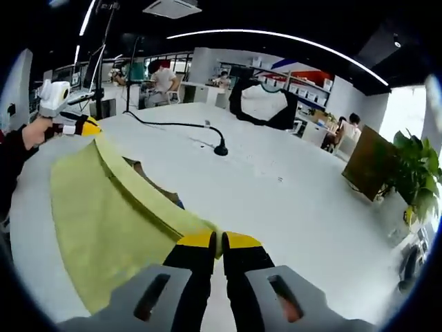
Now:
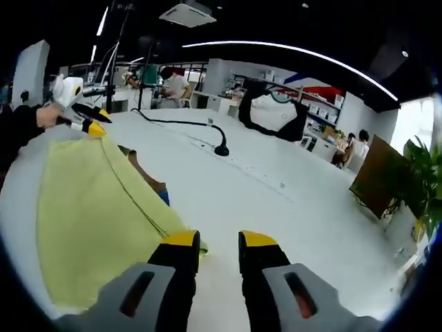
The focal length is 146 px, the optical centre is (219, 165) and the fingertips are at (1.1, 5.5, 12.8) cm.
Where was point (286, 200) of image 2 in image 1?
[284, 191]
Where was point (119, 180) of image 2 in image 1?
[131, 193]
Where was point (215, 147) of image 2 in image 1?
[214, 147]
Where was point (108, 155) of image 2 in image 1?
[114, 170]
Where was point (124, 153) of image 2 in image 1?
[130, 165]
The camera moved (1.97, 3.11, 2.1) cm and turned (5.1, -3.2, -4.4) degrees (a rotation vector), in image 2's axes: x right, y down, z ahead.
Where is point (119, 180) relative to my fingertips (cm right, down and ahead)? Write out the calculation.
Match in image 1: (131, 193)
Lens distortion: too large to triangulate
Estimated depth ~ 18.2 cm
Right of the camera ~ -15.0 cm
Down from the camera ~ 2.2 cm
From the fingertips = (right, down, depth) - fingertips = (-15.0, 2.2, 18.2) - (1.1, 5.5, 12.8) = (-16.1, -3.3, 5.4) cm
Between the fingers? no
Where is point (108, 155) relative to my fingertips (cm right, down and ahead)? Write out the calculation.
Match in image 1: (114, 170)
Lens distortion: too large to triangulate
Estimated depth ~ 22.3 cm
Right of the camera ~ -21.7 cm
Down from the camera ~ -2.0 cm
From the fingertips = (right, down, depth) - fingertips = (-21.7, -2.0, 22.3) - (1.1, 5.5, 12.8) = (-22.8, -7.5, 9.5) cm
Between the fingers? no
